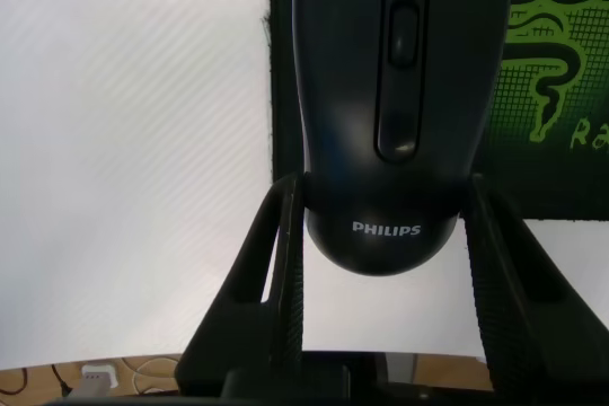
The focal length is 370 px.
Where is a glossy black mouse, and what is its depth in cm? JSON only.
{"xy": [386, 102], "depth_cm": 9.5}
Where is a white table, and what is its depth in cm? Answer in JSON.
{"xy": [134, 169], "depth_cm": 21.0}
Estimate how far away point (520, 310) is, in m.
0.075
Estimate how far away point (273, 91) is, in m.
0.199
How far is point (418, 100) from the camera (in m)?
0.095
